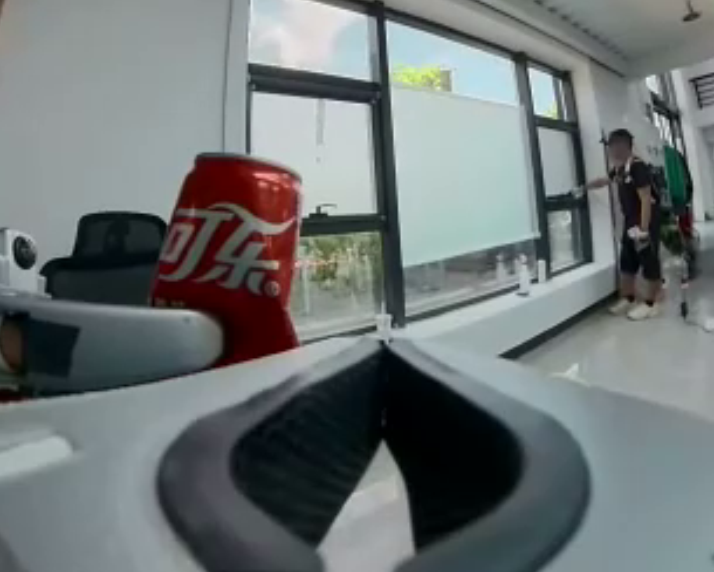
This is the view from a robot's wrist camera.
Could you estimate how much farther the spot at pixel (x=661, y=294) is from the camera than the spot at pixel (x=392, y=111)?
0.67 m.
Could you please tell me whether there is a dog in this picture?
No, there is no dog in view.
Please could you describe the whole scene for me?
This is a bright indoor space with white walls, a shiny pale floor and a row of dark-framed windows with greenery outside. A red can with white Chinese lettering stands out on the left, near a black chair, while the gripper's dark fingers fill the bottom of the view. On the right, a person in dark clothes and a cap stands with one arm stretched towards the windows.
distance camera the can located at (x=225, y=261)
0.15 m.
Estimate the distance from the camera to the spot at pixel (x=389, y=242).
2.15 m.
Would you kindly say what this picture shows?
It shows a gripper's dark, curved fingers in the foreground, with a red drink can just beyond them in a bright room with large windows.
